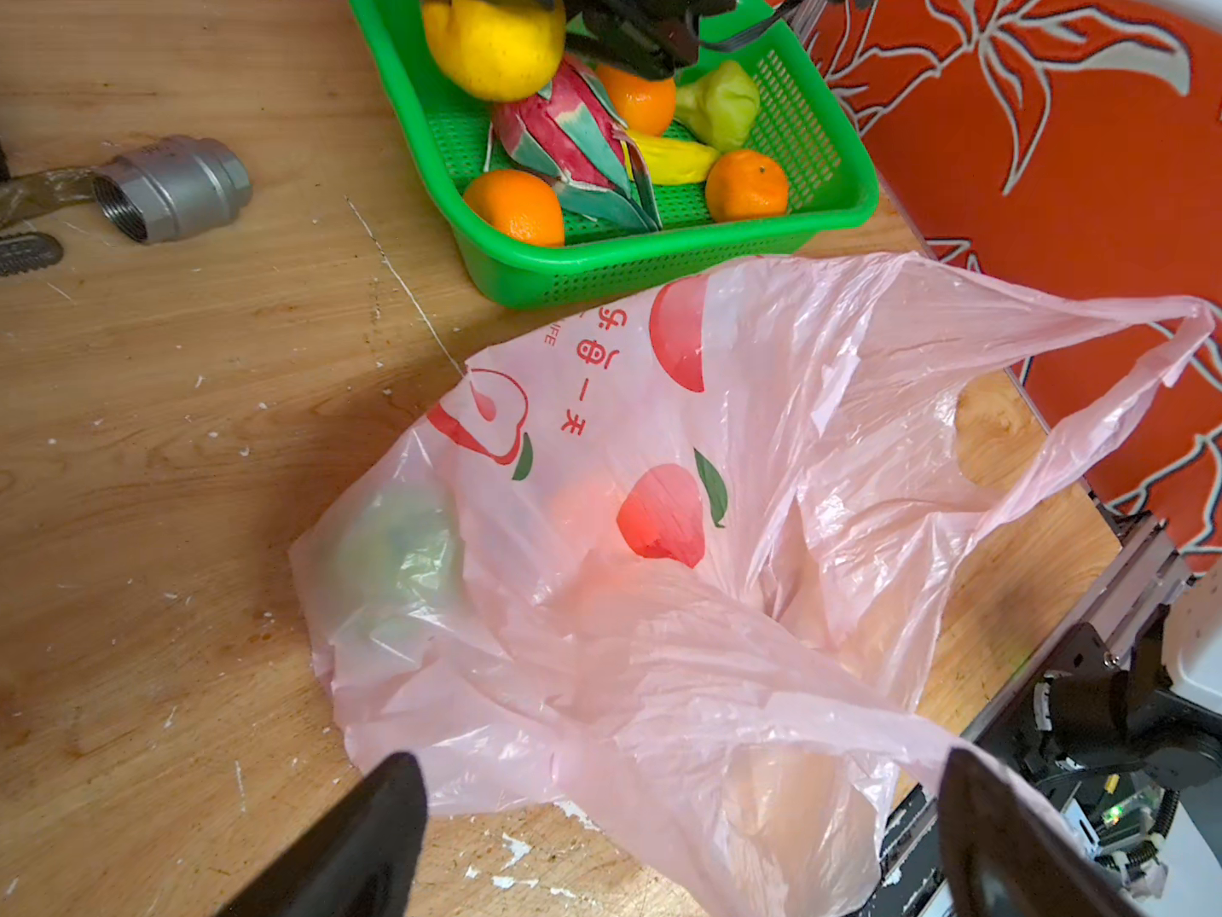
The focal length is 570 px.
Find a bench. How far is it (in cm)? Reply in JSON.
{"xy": [68, 492], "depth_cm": 27.8}
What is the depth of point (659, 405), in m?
0.26
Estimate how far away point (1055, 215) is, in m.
0.63
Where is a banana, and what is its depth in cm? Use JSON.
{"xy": [665, 158], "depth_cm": 49.9}
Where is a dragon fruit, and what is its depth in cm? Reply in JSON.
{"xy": [571, 138], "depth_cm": 41.0}
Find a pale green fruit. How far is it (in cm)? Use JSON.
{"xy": [722, 102], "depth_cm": 51.9}
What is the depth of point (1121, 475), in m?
0.66
